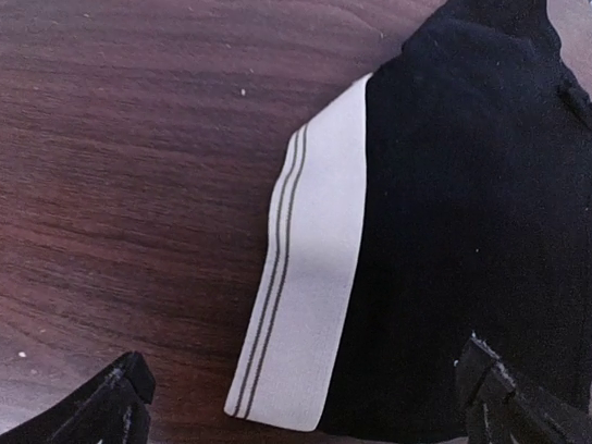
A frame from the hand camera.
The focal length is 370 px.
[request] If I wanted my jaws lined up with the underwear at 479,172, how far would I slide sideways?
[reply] 3.1 in right
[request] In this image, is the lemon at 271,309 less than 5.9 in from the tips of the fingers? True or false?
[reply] not in the image
